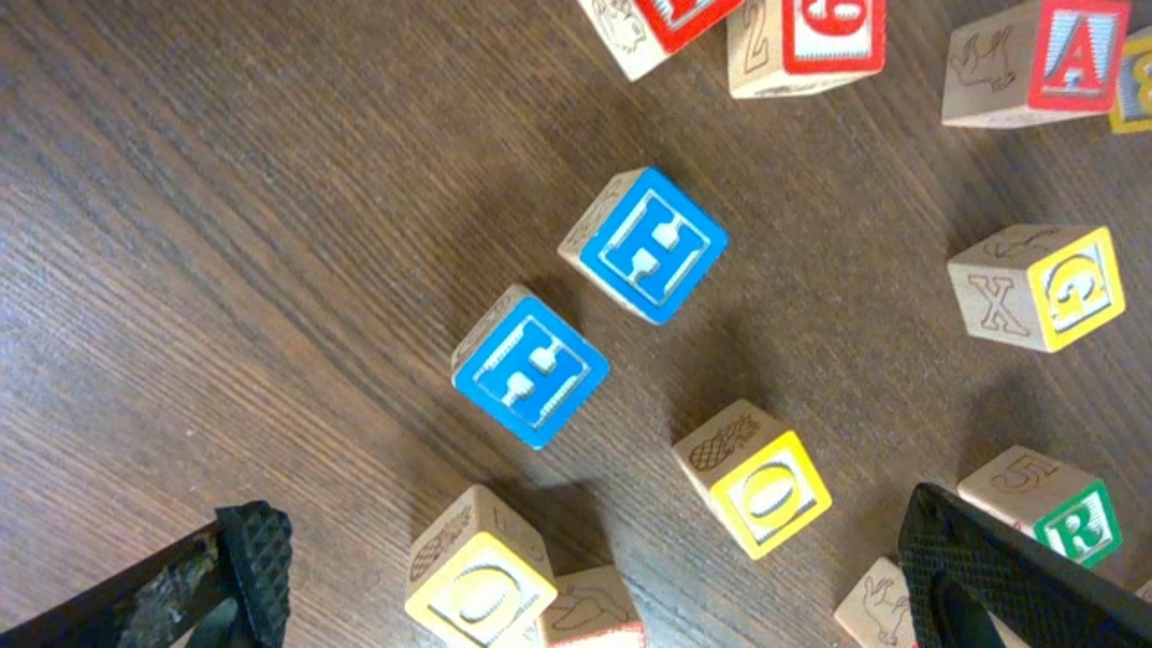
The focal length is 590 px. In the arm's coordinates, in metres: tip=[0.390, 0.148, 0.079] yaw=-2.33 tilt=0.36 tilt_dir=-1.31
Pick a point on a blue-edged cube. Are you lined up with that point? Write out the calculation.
Blue-edged cube: pixel (530, 369)
Spot straight below the gripper: (530, 423)
Error right in the picture ≈ 0.000 m
Error up in the picture ≈ 0.014 m
Picture right, in the arm's axes = (cos(yaw), sin(yaw)) = (cos(-2.33), sin(-2.33)) = (-0.688, -0.725)
Picture up, in the arm's axes = (-sin(yaw), cos(yaw)) = (0.725, -0.688)
Move = error right × picture right + error up × picture up = 0.000 × (-0.688, -0.725) + 0.014 × (0.725, -0.688) = (0.010, -0.010) m
Target = tip + move = (0.390, 0.148) + (0.010, -0.010) = (0.400, 0.138) m
Distance to move = √(0.010² + (-0.010)²) = 0.014 m
Lined up (within 0.02 m)? 0.014 < 0.02, so yes
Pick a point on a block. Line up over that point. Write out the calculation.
Block: pixel (1037, 288)
Spot straight below the gripper: (530, 423)
Error right in the picture ≈ 0.155 m
Error up in the picture ≈ 0.034 m
Picture right, in the arm's axes = (cos(yaw), sin(yaw)) = (cos(-2.33), sin(-2.33)) = (-0.688, -0.725)
Picture up, in the arm's axes = (-sin(yaw), cos(yaw)) = (0.725, -0.688)
Move = error right × picture right + error up × picture up = 0.155 × (-0.688, -0.725) + 0.034 × (0.725, -0.688) = (-0.082, -0.136) m
Target = tip + move = (0.390, 0.148) + (-0.082, -0.136) = (0.308, 0.012) m
Distance to move = √((-0.082)² + (-0.136)²) = 0.159 m
Lined up already (within 0.02 m)? 0.159 ≥ 0.02, so no
